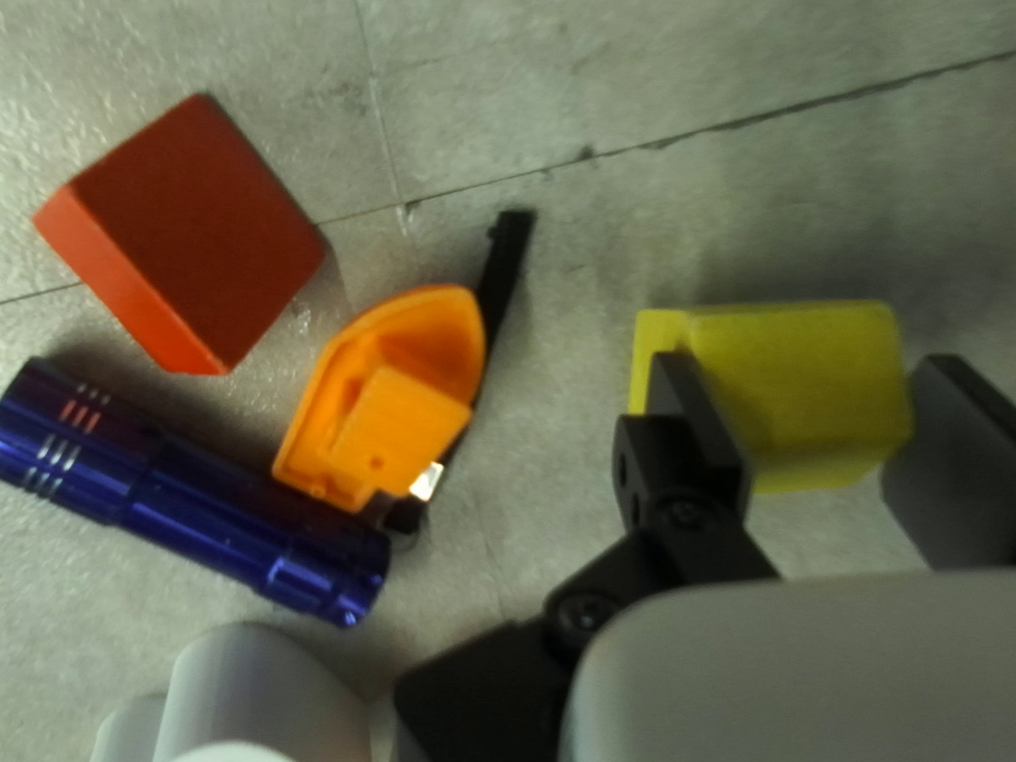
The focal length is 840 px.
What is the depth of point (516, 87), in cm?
17.0
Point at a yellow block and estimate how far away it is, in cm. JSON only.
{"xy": [799, 384], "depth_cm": 15.3}
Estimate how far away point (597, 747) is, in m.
0.070
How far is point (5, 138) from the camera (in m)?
0.160
